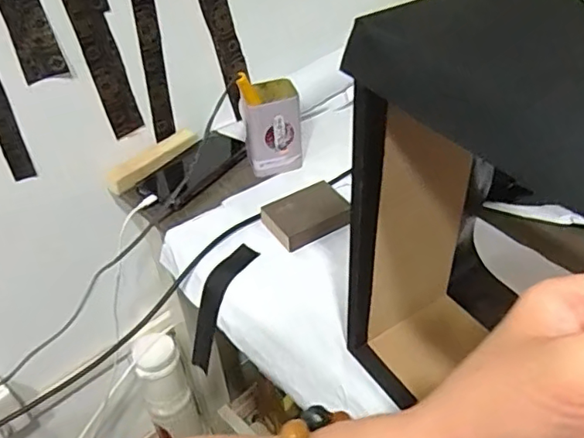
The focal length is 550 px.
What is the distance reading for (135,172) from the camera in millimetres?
764

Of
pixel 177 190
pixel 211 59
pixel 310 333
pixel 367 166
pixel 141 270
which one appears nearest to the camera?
pixel 367 166

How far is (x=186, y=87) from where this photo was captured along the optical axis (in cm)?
80.9

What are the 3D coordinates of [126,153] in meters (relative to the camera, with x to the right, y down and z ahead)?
(-0.232, -0.092, 0.776)

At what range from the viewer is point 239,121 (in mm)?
895

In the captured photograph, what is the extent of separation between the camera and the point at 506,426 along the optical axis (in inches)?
7.25

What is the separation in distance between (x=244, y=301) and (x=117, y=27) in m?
0.381

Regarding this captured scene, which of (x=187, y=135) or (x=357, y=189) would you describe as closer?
(x=357, y=189)

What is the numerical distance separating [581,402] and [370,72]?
241 millimetres

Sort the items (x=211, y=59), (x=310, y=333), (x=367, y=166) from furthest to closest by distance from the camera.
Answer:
(x=211, y=59) → (x=310, y=333) → (x=367, y=166)

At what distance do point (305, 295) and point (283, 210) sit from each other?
11.8 centimetres

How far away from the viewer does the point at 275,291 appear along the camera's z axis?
2.073 feet

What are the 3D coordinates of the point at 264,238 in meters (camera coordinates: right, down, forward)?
(-0.035, 0.025, 0.692)

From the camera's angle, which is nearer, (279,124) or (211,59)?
(279,124)

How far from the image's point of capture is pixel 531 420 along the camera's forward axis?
18.0cm

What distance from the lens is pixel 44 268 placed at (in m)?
0.768

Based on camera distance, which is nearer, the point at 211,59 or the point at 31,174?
the point at 31,174

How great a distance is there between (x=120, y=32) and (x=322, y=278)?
406 mm

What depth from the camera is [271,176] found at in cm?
77.7

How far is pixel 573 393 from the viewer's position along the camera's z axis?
0.174 metres

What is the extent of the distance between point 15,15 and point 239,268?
377 millimetres

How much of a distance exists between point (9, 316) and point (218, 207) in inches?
12.89

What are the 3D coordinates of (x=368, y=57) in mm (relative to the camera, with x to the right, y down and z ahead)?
(49, -102, 348)
